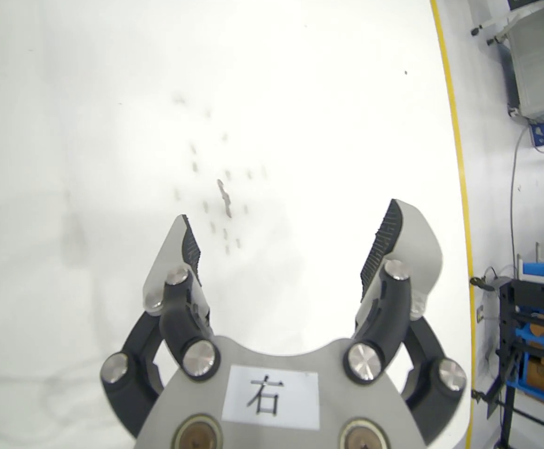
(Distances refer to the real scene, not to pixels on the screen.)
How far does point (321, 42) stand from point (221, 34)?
3.99 inches

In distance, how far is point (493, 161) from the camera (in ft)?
6.016

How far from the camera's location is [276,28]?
18.4cm

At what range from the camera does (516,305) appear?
62.98 inches

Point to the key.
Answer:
(224, 198)

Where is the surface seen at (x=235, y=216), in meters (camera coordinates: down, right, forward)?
(-0.007, -0.028, 0.178)

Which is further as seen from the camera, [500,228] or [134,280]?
[500,228]

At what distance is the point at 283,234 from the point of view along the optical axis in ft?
0.643

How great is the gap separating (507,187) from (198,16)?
2.931 m

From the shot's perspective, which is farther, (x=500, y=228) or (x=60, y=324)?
(x=500, y=228)

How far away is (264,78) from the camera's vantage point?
0.597ft

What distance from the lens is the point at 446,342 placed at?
30.4 cm

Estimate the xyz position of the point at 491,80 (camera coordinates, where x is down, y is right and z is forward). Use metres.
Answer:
(-1.351, 2.082, 1.836)

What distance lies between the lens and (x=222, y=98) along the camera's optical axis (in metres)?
0.169

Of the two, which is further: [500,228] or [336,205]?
[500,228]

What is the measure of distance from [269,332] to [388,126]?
0.247m

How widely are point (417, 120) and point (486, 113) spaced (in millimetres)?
2447

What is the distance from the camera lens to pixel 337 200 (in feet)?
0.714
